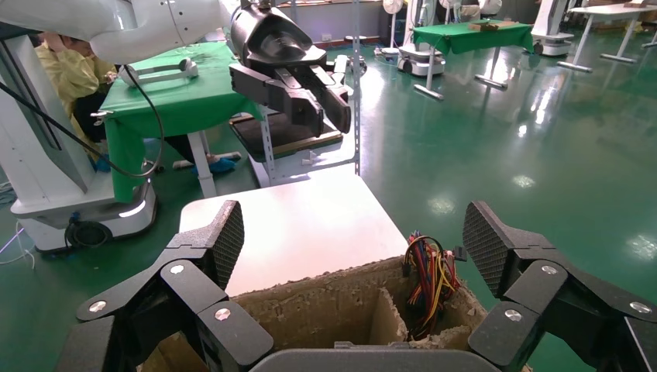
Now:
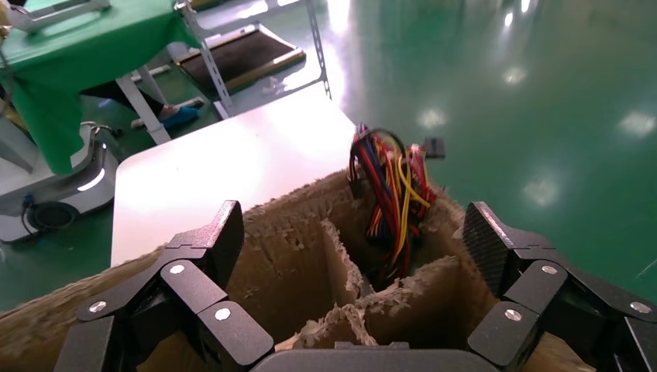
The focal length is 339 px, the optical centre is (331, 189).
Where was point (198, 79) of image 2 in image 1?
[247, 140]
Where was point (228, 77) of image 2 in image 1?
[274, 145]
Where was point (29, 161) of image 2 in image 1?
[86, 183]
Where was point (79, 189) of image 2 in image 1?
[120, 215]
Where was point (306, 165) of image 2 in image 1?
[343, 236]
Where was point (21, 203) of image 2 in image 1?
[68, 218]
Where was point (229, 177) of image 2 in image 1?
[278, 234]
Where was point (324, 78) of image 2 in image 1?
[356, 160]
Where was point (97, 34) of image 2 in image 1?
[187, 98]
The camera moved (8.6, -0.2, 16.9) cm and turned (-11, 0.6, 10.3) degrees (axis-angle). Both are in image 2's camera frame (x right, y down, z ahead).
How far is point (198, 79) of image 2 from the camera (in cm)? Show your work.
Same point in image 1: (247, 140)
Lens distortion: small
Corrected for the turn = (247, 140) rotated by (11, -0.6, -10.3) degrees = (226, 88)
Parallax in x = 226 - 198 = 28 px
Pixels from centre = 226 - 331 = -105 px
Depth = (focal length · move right - pixels from centre · move ahead) / parallax = (339 · 8.6 - (-105) · 16.9) / 28 = (2915.4 - (-1774.5)) / 28 = 4689.9 / 28 = 167.5 cm
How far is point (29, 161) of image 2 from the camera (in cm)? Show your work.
Same point in image 1: (86, 183)
Lens distortion: small
Corrected for the turn = (86, 183) rotated by (11, -0.6, -10.3) degrees = (75, 163)
Parallax in x = 75 - 29 = 46 px
Pixels from centre = 75 - 331 = -256 px
Depth = (focal length · move right - pixels from centre · move ahead) / parallax = (339 · 8.6 - (-256) · 16.9) / 46 = (2915.4 - (-4326.4)) / 46 = 7241.8 / 46 = 157.4 cm
